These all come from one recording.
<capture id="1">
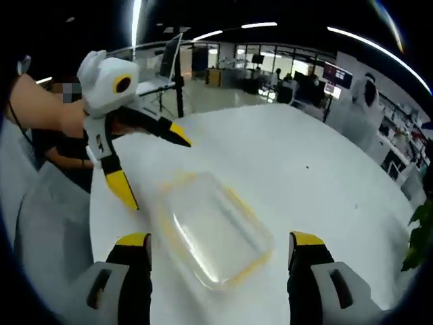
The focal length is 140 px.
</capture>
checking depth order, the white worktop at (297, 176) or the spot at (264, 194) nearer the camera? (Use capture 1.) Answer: the spot at (264, 194)
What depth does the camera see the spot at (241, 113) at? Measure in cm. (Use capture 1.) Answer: 68.2 cm
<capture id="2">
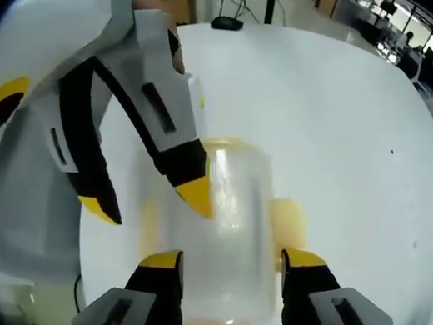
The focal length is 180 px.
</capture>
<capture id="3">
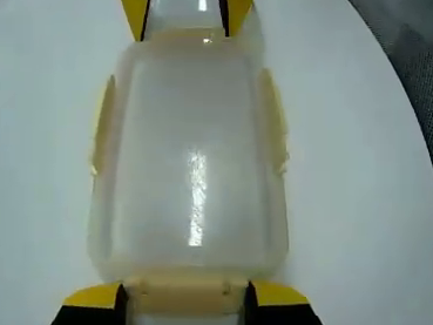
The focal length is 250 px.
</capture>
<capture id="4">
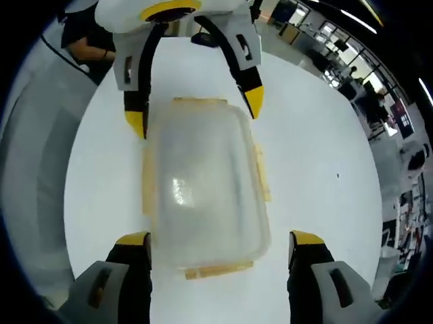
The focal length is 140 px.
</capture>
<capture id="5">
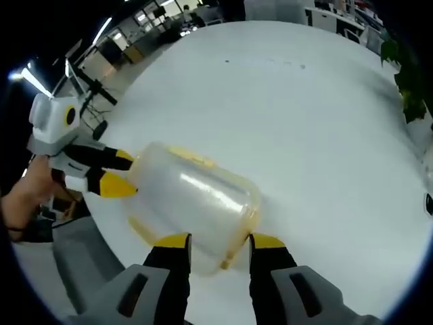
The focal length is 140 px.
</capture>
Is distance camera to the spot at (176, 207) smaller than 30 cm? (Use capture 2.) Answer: yes
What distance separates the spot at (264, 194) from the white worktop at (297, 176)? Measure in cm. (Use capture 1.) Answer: 13.1 cm
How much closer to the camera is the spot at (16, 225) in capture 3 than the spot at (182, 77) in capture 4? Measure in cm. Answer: 12.5 cm
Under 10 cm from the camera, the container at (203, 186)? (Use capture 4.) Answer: no
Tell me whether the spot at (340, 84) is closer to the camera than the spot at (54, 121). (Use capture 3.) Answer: no
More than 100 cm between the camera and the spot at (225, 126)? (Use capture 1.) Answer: no
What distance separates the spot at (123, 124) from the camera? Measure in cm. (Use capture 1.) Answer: 18.7 cm
